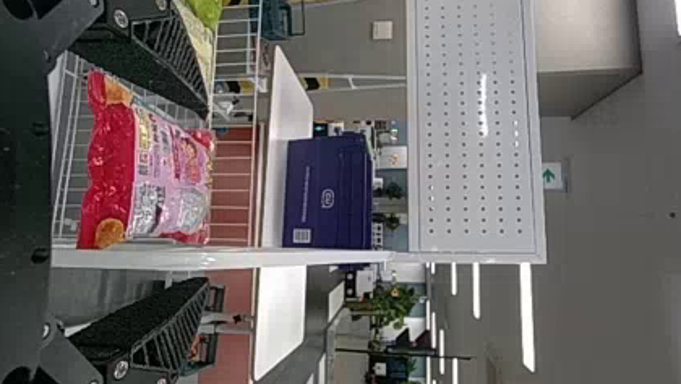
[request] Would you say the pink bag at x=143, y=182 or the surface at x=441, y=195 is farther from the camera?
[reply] the surface at x=441, y=195
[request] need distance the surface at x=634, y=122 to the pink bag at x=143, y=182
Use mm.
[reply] about 2691 mm
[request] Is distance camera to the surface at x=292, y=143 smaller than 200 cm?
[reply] yes
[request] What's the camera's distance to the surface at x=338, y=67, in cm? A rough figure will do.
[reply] about 239 cm
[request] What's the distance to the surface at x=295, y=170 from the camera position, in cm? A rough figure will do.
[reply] about 144 cm
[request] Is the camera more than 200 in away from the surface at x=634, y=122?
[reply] no
